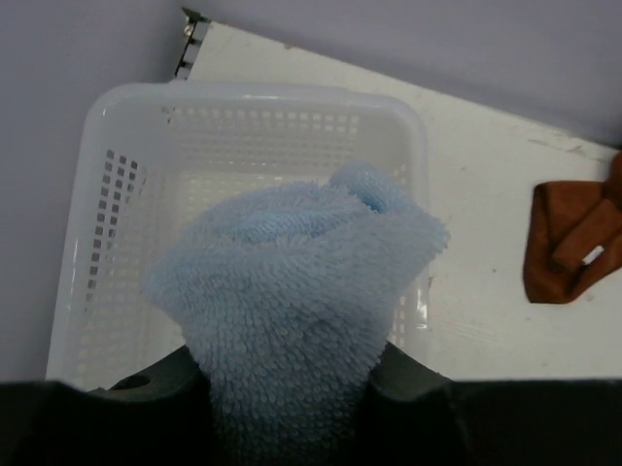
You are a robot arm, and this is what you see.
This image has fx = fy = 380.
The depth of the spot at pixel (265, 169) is 380mm.
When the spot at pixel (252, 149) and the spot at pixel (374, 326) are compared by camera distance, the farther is the spot at pixel (252, 149).
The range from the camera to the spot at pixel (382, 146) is 324mm.
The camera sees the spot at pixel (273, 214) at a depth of 97mm.
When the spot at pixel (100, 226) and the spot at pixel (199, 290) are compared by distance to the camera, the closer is the spot at pixel (199, 290).
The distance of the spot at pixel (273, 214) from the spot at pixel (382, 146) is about 248mm.
